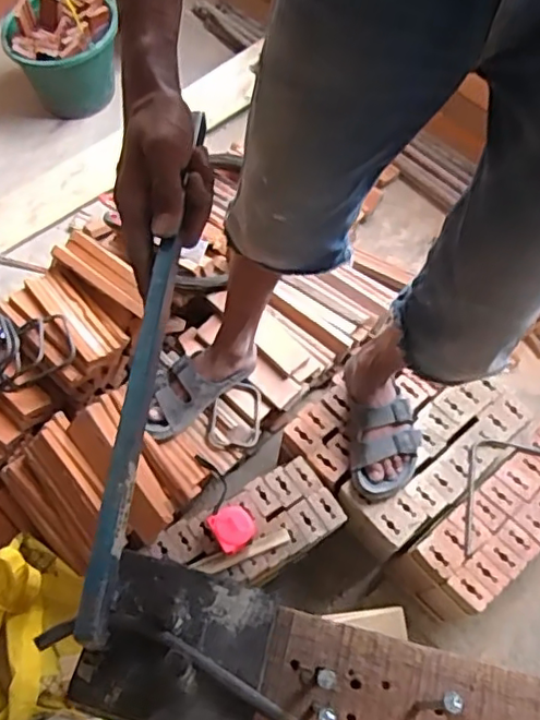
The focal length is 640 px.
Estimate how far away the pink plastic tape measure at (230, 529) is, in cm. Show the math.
Edge pixels: (218, 508), (246, 545)
Physical size ≈ 7.6 cm
Apparent size = √((246 − 218)² + (545 − 508)²) = 46 px
Depth = focal length × physical size / apparent size = 640 × 7.6 / 46 = 105.7 cm
